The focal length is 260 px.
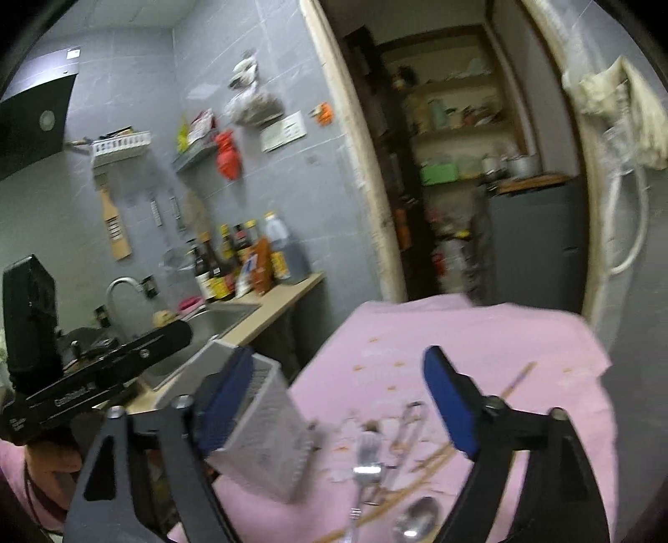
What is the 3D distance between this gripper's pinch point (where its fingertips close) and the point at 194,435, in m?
0.083

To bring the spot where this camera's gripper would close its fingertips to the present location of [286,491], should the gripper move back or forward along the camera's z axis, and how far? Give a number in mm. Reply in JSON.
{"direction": "forward", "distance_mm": 74}

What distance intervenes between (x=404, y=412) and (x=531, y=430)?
0.268m

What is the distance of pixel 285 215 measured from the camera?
865mm

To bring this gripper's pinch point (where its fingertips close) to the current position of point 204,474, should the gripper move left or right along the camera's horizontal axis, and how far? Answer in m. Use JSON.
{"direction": "left", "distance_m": 0.035}

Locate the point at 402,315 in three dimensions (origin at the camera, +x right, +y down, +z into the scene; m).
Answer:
(0.125, 0.063, 0.473)

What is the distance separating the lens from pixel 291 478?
0.712 feet

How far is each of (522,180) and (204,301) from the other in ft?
4.692

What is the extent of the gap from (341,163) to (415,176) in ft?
3.050

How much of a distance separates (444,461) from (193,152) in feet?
3.726

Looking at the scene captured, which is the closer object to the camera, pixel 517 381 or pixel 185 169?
pixel 517 381

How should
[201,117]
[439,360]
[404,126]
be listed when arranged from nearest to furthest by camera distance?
[439,360] < [201,117] < [404,126]

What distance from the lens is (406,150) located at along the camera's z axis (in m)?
1.374

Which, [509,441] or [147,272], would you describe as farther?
[147,272]

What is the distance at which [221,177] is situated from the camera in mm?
926

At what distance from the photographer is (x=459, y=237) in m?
1.684

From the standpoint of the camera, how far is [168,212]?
884 mm

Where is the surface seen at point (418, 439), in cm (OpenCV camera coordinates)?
(9.5, 18.2, 24.8)

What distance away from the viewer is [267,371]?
0.251 meters

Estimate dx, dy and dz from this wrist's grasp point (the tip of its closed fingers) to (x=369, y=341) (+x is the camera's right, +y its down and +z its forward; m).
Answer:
(0.057, 0.065, 0.309)

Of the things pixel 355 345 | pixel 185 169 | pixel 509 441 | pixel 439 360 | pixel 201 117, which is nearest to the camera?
pixel 509 441

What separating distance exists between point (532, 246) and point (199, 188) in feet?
4.813

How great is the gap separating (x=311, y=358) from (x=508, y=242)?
98.4 cm

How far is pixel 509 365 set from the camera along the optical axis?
0.293m

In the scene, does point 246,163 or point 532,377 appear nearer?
point 532,377

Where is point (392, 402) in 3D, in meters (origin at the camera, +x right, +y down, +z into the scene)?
(0.076, 0.161, 0.313)

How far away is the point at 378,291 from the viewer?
2.744ft
